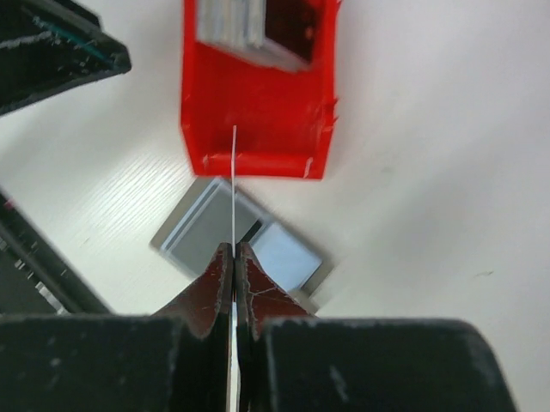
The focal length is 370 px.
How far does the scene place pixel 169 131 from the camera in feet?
1.203

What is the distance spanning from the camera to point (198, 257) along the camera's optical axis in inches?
14.36

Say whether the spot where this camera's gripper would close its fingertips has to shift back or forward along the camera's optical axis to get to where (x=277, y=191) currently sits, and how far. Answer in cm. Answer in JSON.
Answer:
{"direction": "forward", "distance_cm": 22.2}

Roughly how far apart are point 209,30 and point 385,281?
0.916ft

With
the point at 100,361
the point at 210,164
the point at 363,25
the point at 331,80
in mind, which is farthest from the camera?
the point at 363,25

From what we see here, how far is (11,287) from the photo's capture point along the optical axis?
0.378 metres

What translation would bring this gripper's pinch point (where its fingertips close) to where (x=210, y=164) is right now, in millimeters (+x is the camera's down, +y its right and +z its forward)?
(-55, -43, 184)

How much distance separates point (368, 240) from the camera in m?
0.373

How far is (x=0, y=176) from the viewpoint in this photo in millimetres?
372

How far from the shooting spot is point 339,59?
0.361 meters

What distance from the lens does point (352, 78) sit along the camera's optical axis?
362 millimetres

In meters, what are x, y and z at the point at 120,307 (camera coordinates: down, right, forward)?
(0.109, -0.165, 0.382)

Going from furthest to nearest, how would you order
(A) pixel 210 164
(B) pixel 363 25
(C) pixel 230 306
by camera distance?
(B) pixel 363 25 > (A) pixel 210 164 > (C) pixel 230 306

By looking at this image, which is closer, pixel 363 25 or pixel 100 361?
pixel 100 361

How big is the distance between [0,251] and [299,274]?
323 millimetres

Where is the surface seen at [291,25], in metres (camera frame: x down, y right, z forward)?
(-0.161, 0.014, 0.333)

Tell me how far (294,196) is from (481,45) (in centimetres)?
21.9

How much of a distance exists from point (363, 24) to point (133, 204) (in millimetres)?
285

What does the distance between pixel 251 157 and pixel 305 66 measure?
3.95 inches

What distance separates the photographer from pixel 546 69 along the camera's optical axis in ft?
1.180

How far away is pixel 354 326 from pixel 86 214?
0.398m

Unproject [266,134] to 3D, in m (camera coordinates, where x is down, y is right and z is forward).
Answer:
(-0.070, -0.009, 0.364)

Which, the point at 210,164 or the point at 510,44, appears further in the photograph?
the point at 510,44

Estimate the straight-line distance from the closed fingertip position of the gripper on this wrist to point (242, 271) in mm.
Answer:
41

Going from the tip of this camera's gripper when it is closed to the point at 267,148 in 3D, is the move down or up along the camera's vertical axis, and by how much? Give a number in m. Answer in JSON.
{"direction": "up", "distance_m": 0.074}

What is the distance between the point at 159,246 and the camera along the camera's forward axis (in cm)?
37.0

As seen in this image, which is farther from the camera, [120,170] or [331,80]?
[120,170]
